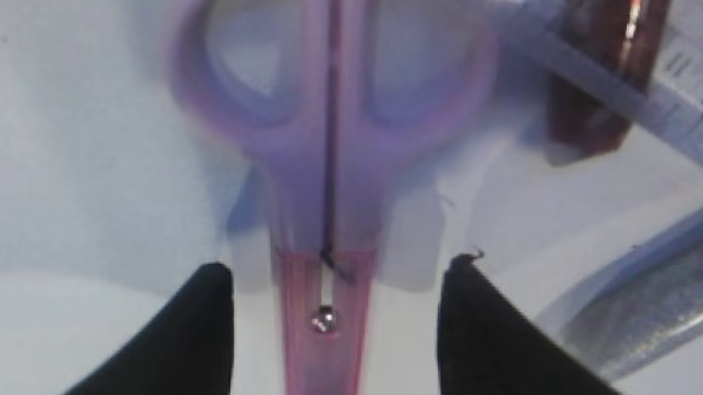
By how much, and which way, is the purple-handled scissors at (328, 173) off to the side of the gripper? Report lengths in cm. 0.2 left
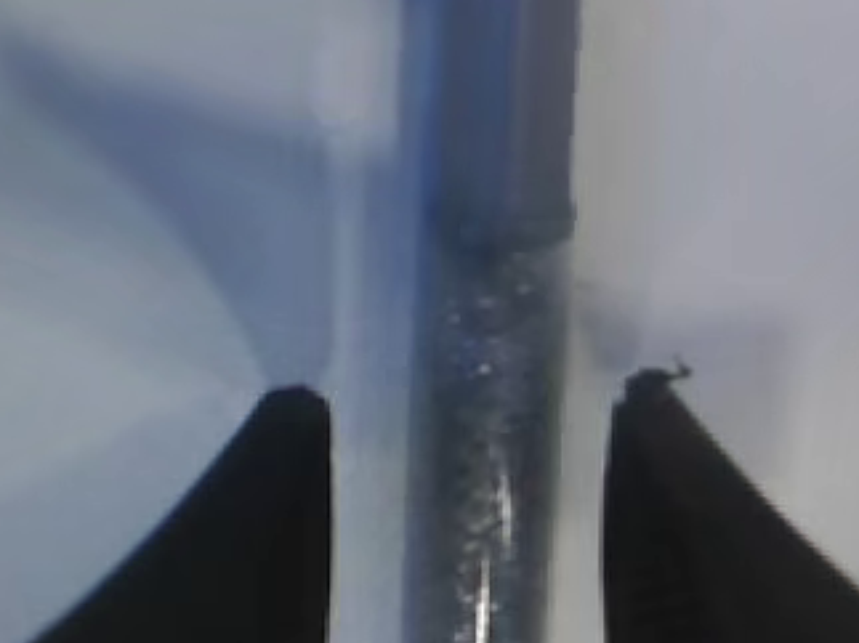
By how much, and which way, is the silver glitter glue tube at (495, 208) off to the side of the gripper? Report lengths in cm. 0.2 right
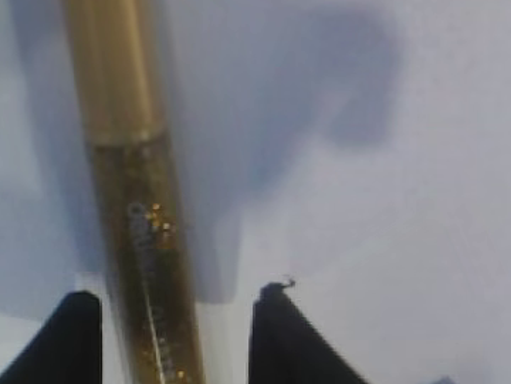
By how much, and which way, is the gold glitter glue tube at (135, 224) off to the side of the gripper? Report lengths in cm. 0.7 left
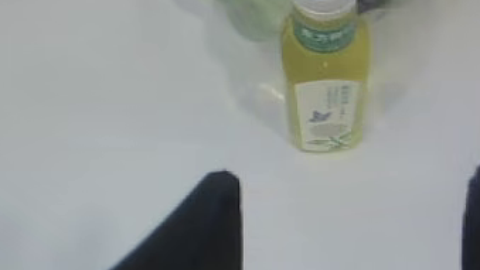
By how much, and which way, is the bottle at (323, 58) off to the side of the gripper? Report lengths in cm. 1.5 left
